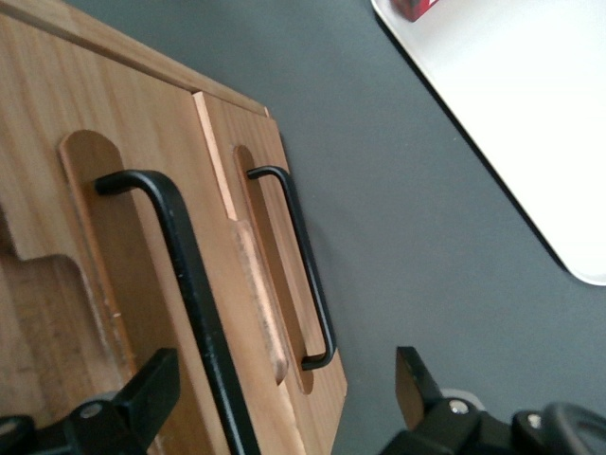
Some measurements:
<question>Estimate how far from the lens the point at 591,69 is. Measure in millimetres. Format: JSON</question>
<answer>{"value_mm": 325}</answer>
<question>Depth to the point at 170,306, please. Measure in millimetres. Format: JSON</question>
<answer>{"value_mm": 176}</answer>
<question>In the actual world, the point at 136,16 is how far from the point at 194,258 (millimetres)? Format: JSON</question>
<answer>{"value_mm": 418}</answer>
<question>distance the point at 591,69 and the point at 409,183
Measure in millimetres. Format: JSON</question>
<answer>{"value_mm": 186}</answer>
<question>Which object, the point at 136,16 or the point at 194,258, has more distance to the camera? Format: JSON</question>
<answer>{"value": "point at 136,16"}</answer>
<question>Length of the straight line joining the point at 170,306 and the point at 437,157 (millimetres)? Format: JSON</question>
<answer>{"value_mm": 300}</answer>
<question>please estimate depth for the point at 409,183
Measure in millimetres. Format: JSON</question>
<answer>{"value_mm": 383}</answer>
